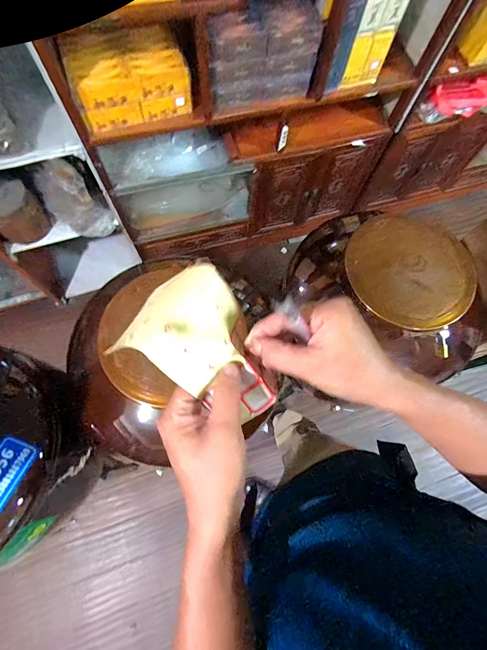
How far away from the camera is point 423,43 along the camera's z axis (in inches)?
36.19

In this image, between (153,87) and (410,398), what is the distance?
89.8 centimetres

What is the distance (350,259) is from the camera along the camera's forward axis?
0.608 m

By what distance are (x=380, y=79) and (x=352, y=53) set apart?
0.164 meters

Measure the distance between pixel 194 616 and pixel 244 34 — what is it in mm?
999

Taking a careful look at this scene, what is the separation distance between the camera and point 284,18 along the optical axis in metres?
0.736

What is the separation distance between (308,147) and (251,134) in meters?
0.206

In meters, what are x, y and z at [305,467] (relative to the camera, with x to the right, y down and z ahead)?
(0.120, 0.275, 0.634)

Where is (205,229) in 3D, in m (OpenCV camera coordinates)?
(-0.158, -0.396, 1.361)

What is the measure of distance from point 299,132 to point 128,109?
551 millimetres

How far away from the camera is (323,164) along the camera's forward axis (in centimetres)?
121.1

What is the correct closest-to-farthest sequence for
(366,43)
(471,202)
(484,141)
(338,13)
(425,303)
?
(425,303) < (338,13) < (366,43) < (484,141) < (471,202)

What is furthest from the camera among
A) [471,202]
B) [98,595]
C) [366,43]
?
[471,202]

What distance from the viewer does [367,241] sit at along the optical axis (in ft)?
2.032

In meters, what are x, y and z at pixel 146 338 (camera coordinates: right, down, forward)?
(-0.075, 0.010, 0.253)

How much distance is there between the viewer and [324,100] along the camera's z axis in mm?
936

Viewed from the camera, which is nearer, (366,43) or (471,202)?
(366,43)

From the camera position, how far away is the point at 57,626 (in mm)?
1311

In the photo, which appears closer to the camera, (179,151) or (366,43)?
(366,43)

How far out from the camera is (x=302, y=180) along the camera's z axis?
1.264m

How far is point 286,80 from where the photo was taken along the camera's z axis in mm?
856

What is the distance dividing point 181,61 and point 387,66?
0.596m

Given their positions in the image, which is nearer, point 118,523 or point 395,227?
point 395,227
